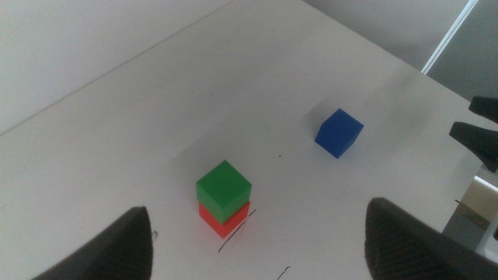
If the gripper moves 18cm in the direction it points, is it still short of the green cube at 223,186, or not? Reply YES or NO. YES
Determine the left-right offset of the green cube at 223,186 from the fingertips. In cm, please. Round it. 3 to the left
